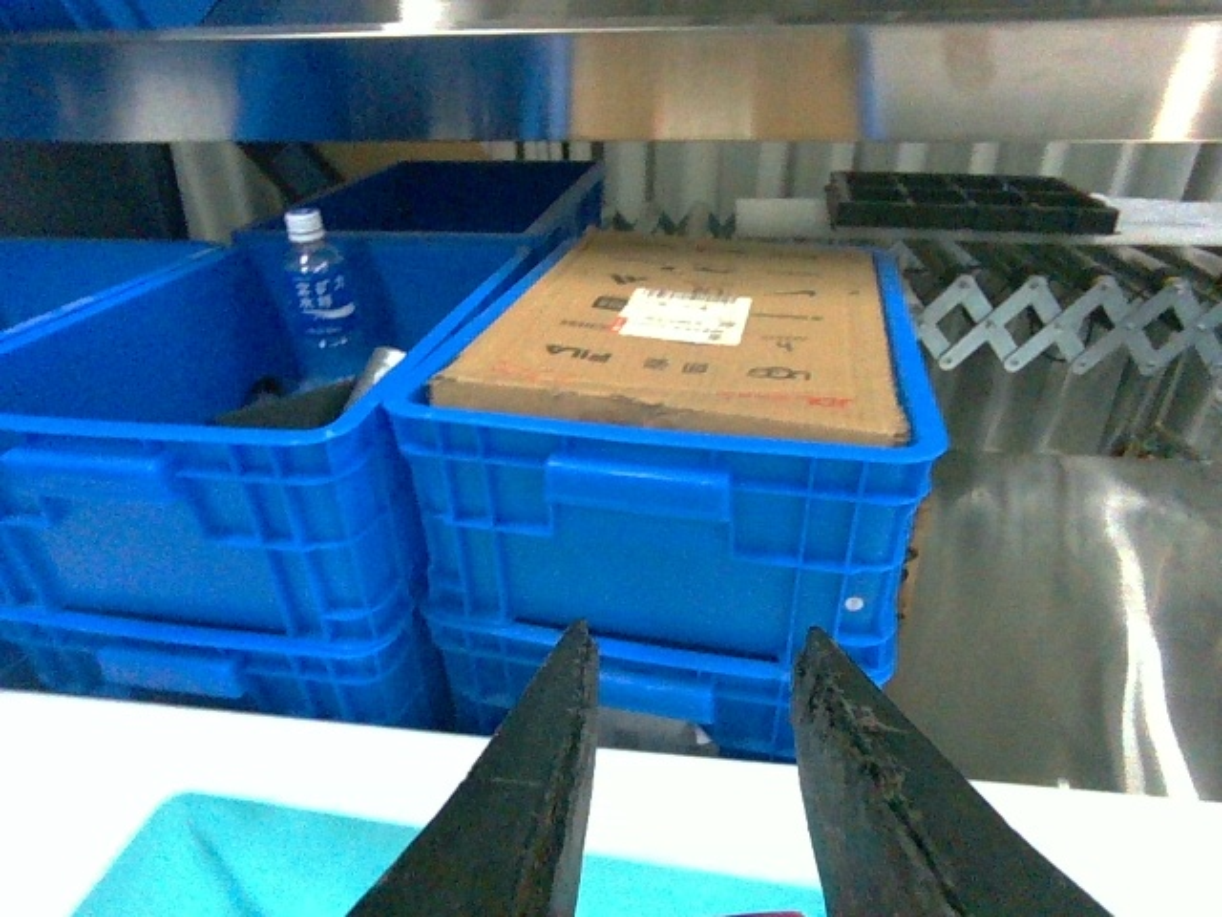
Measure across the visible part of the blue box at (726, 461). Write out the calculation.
True size ≈ 29.3 cm
Edge pixels: (407, 458), (930, 464)
Apparent size = √((930 - 407)² + (464 - 458)²) = 523 px
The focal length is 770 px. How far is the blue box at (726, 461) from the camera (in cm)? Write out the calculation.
Depth = focal length × true size / apparent size = 770 × 29.3 / 523 = 43.1 cm
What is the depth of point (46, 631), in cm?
52.4
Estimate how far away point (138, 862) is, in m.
0.318
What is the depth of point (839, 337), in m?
0.553
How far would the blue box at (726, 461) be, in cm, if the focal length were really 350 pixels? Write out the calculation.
Depth = focal length × true size / apparent size = 350 × 29.3 / 523 = 19.6 cm
